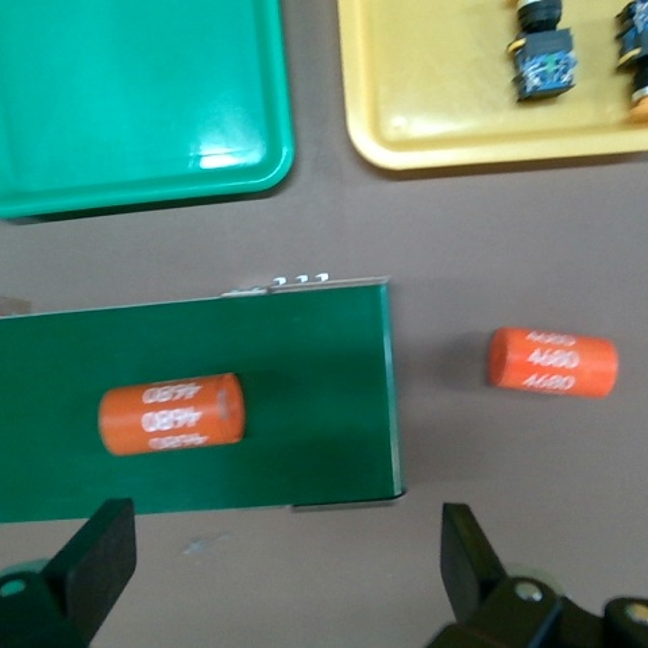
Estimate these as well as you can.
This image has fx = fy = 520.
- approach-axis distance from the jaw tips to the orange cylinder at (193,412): 17 centimeters.
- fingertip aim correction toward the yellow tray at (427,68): Right: 9 centimeters and up: 23 centimeters.
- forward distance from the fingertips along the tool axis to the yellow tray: 25 centimeters.
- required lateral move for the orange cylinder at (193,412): Left.
